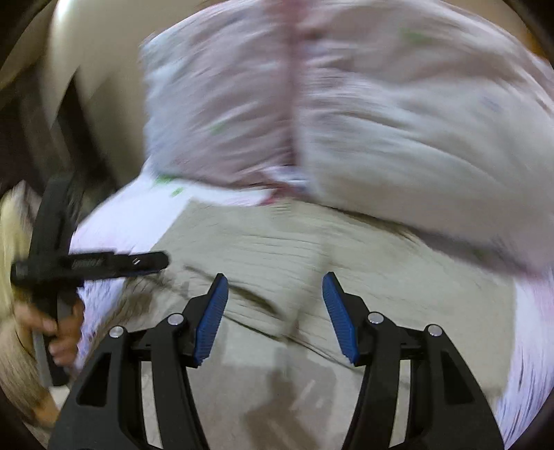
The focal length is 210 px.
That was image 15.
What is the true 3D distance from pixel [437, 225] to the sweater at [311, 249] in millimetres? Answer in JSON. {"value_mm": 176}
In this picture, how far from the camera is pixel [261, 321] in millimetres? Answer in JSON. {"value_mm": 185}
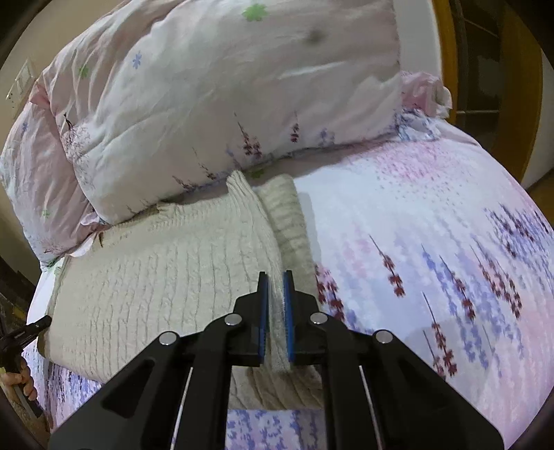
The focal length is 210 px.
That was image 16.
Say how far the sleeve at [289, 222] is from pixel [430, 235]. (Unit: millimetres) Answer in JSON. {"value_mm": 129}
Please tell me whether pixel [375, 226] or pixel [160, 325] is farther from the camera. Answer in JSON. {"value": "pixel [375, 226]"}
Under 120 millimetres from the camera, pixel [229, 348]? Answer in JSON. {"value": true}
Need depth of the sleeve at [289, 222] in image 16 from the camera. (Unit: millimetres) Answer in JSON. {"value_mm": 173}
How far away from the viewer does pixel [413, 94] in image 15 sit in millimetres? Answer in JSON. {"value_mm": 162}
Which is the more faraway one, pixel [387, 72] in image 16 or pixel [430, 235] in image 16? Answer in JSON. {"value": "pixel [387, 72] in image 16"}
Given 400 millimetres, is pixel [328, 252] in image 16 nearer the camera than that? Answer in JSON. {"value": true}
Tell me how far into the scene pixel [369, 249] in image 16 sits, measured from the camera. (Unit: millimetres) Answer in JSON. {"value_mm": 168}
